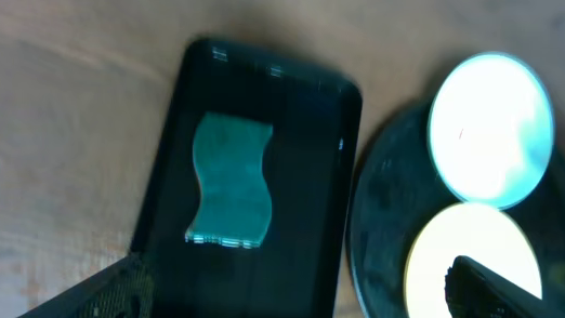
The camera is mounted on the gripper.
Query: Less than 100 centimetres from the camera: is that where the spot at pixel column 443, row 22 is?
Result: Yes
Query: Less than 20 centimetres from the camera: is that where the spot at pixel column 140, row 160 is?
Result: No
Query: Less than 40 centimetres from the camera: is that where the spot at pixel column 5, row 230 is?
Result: Yes
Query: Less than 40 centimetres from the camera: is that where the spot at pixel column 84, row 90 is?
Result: Yes
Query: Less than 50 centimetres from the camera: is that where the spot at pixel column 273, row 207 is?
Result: Yes
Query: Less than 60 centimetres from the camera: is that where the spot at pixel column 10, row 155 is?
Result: Yes
